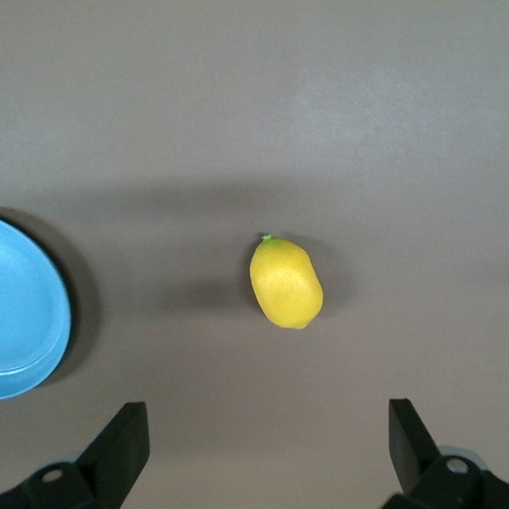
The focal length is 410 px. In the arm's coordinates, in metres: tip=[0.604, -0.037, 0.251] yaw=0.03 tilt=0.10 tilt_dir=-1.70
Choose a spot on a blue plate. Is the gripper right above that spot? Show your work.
Blue plate: at (12, 302)
Where the gripper would land: (285, 275)
Gap right in the picture ≈ -0.281 m
Gap up in the picture ≈ -0.041 m
Picture right, in the arm's axes = (cos(yaw), sin(yaw)) = (cos(0.03), sin(0.03)) = (1.000, 0.030)
Picture up, in the arm's axes = (-sin(yaw), cos(yaw)) = (-0.030, 1.000)
Move = gap right × picture right + gap up × picture up = -0.281 × (1.000, 0.030) + (-0.041) × (-0.030, 1.000) = (-0.280, -0.049) m
Goal = tip + move = (0.604, -0.037) + (-0.280, -0.049) = (0.324, -0.086) m
Length of the move = √((-0.280)² + (-0.049)²) = 0.284 m
Lined up (within 0.02 m)? 0.284 ≥ 0.02, so no
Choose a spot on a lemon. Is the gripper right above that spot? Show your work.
Lemon: at (287, 288)
Where the gripper would land: (285, 275)
Gap right in the picture ≈ 0.002 m
Gap up in the picture ≈ -0.012 m
Picture right, in the arm's axes = (cos(yaw), sin(yaw)) = (cos(0.03), sin(0.03)) = (1.000, 0.030)
Picture up, in the arm's axes = (-sin(yaw), cos(yaw)) = (-0.030, 1.000)
Move = gap right × picture right + gap up × picture up = 0.002 × (1.000, 0.030) + (-0.012) × (-0.030, 1.000) = (0.002, -0.012) m
Goal = tip + move = (0.604, -0.037) + (0.002, -0.012) = (0.606, -0.049) m
Length of the move = √(0.002² + (-0.012)²) = 0.012 m
Lined up (within 0.02 m)? 0.012 < 0.02, so yes
